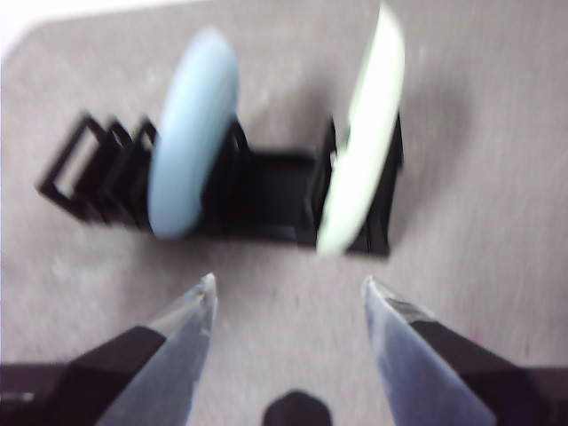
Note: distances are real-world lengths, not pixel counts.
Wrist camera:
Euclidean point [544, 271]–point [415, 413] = 30.8 cm.
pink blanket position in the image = Pink blanket not visible.
